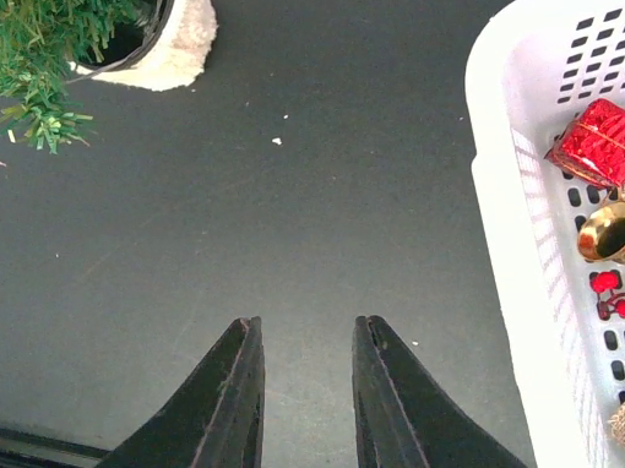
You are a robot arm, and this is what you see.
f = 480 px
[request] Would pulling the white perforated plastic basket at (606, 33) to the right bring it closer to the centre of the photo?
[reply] no
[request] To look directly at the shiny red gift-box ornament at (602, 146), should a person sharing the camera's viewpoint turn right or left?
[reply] right
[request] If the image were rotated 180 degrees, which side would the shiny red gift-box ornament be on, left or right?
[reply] left
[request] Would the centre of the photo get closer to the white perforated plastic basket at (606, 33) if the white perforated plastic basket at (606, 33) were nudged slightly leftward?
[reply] yes
